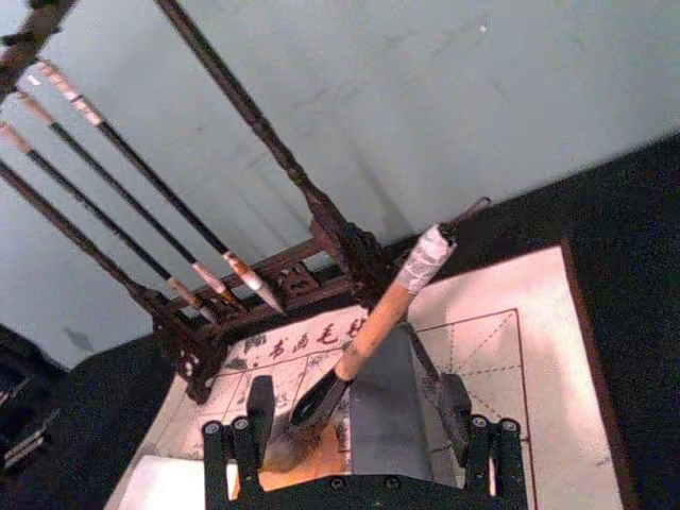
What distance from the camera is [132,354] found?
73.2 cm

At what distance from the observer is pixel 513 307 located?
30.8 centimetres

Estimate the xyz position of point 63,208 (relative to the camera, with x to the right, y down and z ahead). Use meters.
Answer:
(-0.382, -0.065, 0.577)

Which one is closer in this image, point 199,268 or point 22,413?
point 199,268

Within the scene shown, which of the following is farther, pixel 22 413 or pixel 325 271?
pixel 22 413

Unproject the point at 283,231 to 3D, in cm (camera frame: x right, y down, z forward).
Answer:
(-6.7, -3.0, 51.6)

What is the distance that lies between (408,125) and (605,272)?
0.674ft

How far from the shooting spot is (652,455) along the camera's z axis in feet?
0.661

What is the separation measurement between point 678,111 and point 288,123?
33.3 cm

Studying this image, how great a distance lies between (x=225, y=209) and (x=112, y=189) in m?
0.156

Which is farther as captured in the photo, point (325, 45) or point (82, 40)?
point (82, 40)

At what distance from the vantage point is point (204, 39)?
26.0 cm

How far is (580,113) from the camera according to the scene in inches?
13.75

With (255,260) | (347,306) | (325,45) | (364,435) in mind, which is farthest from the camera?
(255,260)

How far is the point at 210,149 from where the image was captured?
45.7 centimetres

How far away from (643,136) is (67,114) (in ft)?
1.894

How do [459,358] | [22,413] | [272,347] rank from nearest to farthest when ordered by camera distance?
[459,358] → [272,347] → [22,413]

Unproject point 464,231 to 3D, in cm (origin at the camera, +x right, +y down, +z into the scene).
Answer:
(12.7, -2.4, 41.7)

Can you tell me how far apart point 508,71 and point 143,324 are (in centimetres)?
68.8

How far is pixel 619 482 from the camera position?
0.649 feet

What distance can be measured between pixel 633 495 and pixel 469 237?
0.249 m

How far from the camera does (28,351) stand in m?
0.894

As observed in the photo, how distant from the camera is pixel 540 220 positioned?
364 mm
